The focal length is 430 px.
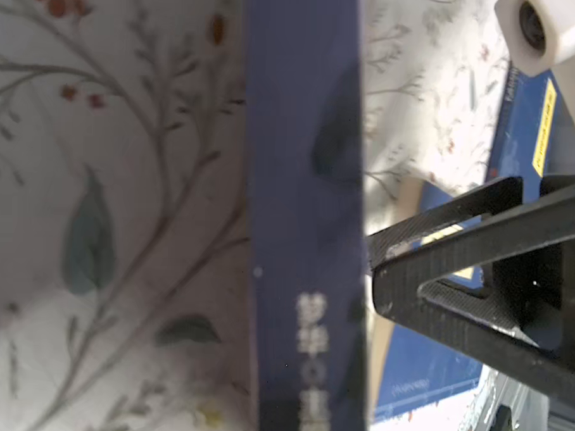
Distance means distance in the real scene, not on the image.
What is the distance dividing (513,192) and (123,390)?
163 mm

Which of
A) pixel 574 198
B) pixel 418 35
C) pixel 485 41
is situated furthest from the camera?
pixel 485 41

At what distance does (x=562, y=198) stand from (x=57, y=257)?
0.133m

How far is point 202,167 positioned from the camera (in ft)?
0.470

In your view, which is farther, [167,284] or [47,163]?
[167,284]

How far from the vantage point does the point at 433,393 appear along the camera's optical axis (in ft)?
0.942

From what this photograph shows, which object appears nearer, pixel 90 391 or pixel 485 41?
pixel 90 391

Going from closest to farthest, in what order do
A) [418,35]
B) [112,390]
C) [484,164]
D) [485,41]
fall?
[112,390] < [418,35] < [485,41] < [484,164]

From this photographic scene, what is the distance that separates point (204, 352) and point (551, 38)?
15.3 cm

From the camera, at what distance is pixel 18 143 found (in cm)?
10.5

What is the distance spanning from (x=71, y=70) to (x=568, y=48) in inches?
5.82

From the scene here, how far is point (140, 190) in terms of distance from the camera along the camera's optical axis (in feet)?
0.420

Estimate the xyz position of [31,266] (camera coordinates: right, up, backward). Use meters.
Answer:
(-0.063, -0.012, -0.110)

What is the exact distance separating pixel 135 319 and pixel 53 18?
0.079 m

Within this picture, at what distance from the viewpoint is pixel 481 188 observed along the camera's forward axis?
17.7 centimetres

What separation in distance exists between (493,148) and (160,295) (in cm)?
31.4

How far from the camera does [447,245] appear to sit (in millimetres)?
119

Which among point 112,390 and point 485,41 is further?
point 485,41

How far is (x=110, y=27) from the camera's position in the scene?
0.117 m

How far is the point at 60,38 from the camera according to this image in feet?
0.357

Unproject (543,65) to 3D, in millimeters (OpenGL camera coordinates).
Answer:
(89, 49, -141)

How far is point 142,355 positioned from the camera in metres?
0.135

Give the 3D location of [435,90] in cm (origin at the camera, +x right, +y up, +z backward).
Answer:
(9.4, 7.3, -26.2)
